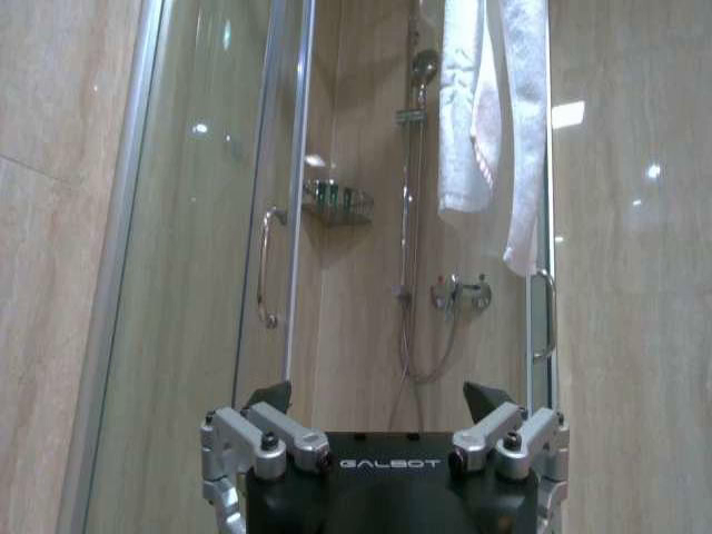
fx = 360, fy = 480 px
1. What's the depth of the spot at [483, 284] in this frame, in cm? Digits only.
117.6
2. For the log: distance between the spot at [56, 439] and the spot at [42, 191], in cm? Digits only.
33.4
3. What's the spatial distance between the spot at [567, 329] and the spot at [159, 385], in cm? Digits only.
103.2
